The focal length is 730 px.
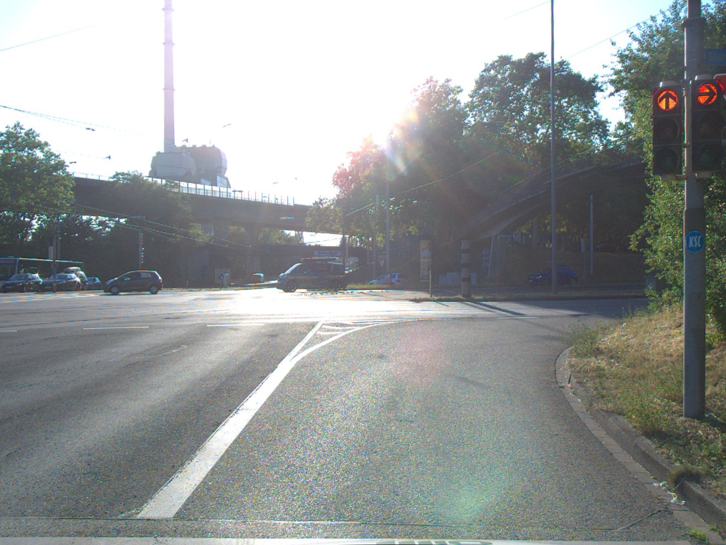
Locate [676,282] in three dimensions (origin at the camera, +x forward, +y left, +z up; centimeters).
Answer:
(1228, -534, -16)

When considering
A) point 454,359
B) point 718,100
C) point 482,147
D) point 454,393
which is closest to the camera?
point 718,100

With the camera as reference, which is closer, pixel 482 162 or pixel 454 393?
pixel 454 393

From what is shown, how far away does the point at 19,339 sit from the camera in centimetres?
1577

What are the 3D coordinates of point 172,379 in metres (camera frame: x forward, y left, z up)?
(10.31, 2.64, -1.41)

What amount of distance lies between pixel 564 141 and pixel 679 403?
66626 mm

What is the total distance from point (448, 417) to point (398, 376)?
268 cm

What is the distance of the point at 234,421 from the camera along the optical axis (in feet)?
23.8

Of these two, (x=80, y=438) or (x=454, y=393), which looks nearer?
(x=80, y=438)

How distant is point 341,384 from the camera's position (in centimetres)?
957

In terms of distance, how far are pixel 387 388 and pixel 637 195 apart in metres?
71.8

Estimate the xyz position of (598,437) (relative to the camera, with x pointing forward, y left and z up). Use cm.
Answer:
(674, -219, -146)

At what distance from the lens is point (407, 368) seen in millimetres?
11280

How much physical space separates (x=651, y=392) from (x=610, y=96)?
478cm

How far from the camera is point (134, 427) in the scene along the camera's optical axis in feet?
23.5

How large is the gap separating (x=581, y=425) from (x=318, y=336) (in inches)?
376

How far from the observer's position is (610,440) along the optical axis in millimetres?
6689

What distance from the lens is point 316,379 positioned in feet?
32.6

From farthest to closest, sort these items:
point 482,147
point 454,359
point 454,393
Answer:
point 482,147 > point 454,359 > point 454,393

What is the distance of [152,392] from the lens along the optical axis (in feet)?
29.9

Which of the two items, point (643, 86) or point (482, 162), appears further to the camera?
point (482, 162)

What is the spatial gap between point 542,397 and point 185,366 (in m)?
5.64

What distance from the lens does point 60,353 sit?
13286mm
